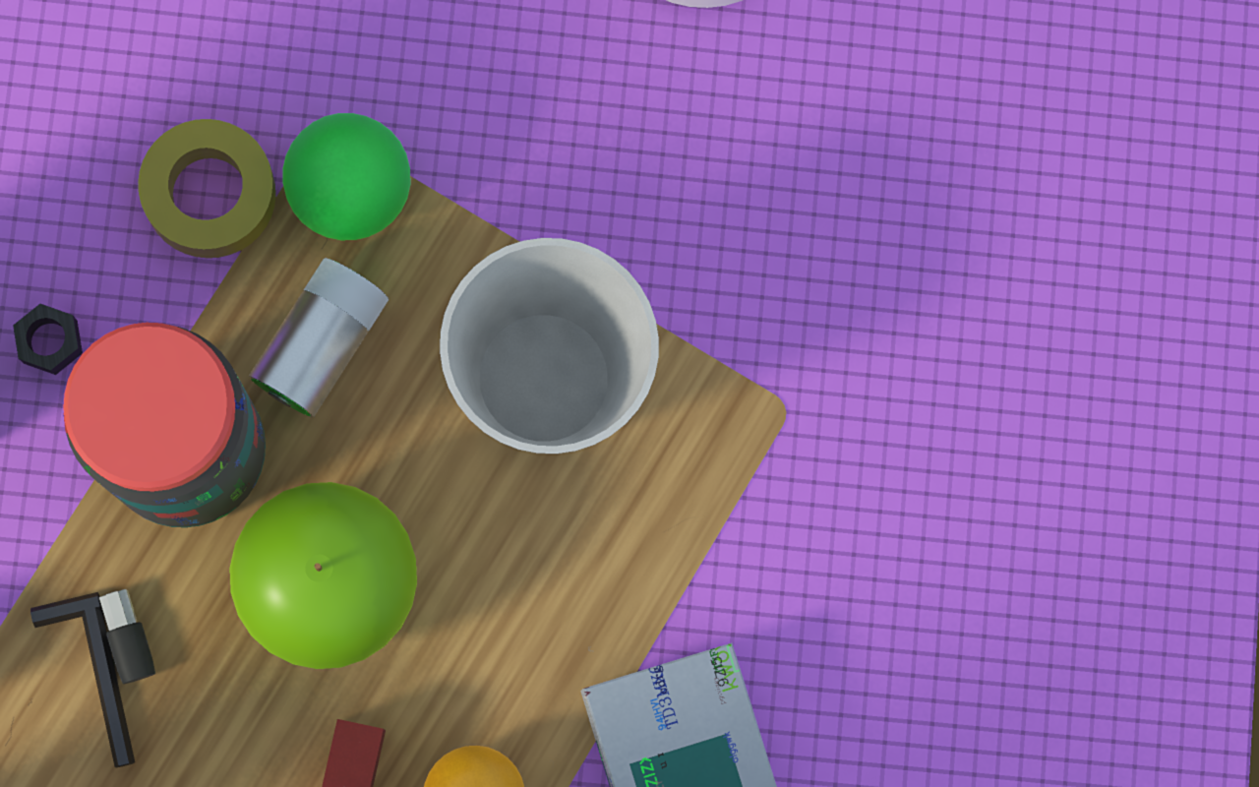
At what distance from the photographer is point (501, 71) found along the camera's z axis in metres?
1.13

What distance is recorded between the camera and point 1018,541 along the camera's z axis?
1111mm

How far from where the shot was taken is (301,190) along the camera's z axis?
1.07 meters

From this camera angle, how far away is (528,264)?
3.430 feet

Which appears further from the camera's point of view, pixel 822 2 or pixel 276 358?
pixel 822 2

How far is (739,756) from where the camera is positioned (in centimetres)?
106.0

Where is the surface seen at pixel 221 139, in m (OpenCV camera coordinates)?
(-0.177, -0.110, 1.096)

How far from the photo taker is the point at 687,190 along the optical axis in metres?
1.13

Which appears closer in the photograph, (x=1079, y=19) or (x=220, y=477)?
(x=220, y=477)

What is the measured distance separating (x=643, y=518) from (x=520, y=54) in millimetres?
215

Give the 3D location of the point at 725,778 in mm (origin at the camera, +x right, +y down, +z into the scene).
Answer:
(40, 161, 1058)

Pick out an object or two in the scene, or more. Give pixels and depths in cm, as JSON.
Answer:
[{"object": "hex key", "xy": [99, 662], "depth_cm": 107.0}, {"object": "jar", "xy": [164, 424], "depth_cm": 96.3}]

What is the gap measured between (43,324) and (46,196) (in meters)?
0.06

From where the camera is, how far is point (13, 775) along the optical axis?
1.07 meters

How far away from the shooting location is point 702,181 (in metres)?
1.13

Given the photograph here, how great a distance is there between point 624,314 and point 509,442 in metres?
0.08

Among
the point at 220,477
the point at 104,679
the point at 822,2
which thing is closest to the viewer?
the point at 220,477

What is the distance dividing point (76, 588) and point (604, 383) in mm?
243
